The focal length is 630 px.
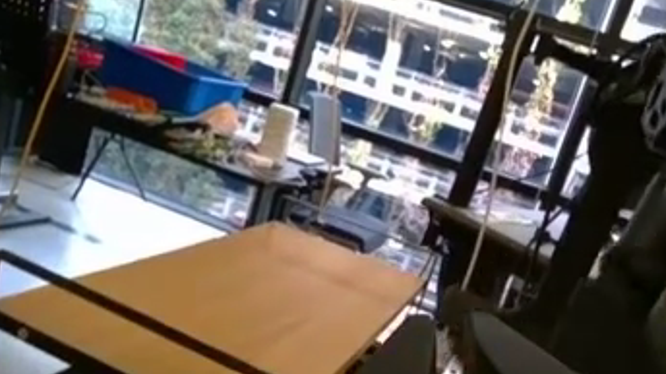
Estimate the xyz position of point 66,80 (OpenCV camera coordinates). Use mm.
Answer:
(-1020, -405, 2541)

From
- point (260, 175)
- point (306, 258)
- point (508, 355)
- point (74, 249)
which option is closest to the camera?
point (508, 355)

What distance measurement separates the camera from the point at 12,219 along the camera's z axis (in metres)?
3.284

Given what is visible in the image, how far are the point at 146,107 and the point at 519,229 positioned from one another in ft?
6.140

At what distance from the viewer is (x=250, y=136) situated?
2.831 m

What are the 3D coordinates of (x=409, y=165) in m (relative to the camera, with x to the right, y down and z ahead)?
(0.430, -0.114, 3.470)

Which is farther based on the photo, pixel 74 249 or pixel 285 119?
pixel 74 249

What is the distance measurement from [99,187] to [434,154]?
2.092 m

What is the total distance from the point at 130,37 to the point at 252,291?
11.821ft

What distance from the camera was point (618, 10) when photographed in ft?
10.434

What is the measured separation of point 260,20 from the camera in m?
3.640

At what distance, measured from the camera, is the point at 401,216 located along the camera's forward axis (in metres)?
3.490

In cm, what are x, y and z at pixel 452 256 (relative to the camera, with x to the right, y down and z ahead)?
(24.0, 14.0, 123.4)

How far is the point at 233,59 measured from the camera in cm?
369.4

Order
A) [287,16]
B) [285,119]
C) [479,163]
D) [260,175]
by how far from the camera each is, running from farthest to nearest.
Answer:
1. [287,16]
2. [285,119]
3. [260,175]
4. [479,163]

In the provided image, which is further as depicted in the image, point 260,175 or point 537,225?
point 260,175

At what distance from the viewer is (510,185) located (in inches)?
119.24

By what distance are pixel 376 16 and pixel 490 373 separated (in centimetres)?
352.8

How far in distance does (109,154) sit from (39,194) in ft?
1.469

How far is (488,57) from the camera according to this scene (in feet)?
10.940

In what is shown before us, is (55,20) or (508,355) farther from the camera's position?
(55,20)

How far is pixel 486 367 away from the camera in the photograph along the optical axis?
0.083m

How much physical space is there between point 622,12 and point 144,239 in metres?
2.810
